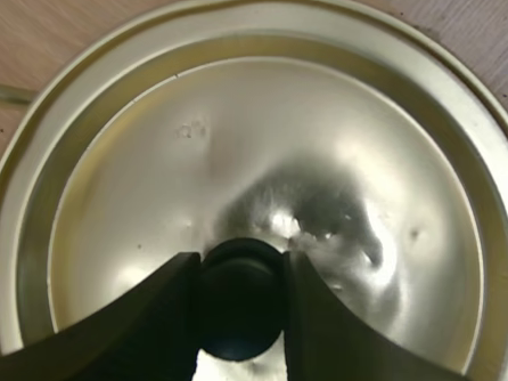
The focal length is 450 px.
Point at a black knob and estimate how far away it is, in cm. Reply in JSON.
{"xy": [244, 292], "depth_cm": 11.4}
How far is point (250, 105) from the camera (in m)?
0.137
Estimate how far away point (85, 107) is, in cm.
13.5
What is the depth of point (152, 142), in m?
0.139
